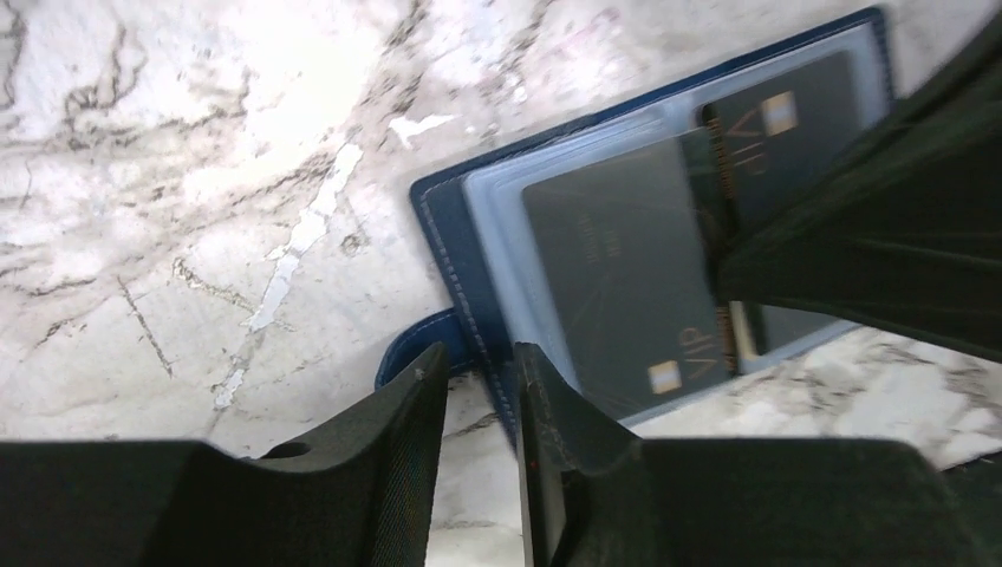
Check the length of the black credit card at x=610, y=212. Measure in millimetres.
81 millimeters
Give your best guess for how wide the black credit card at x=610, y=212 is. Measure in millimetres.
48 millimeters
